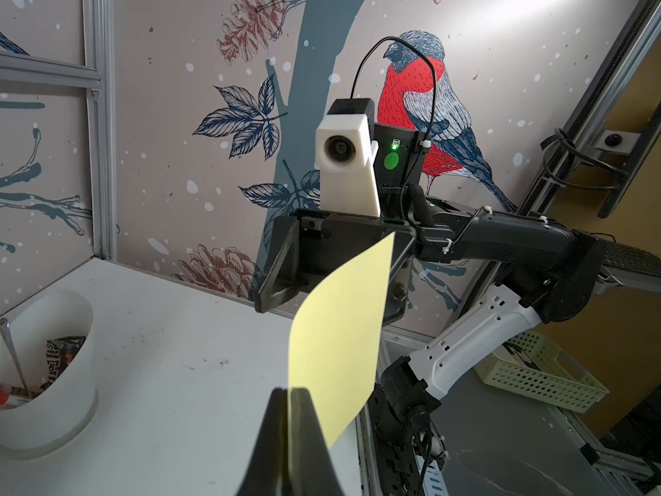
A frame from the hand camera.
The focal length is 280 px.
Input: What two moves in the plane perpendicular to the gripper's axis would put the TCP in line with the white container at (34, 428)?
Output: left: 0.318 meters / down: 0.254 meters
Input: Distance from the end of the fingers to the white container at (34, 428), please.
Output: 0.432 meters
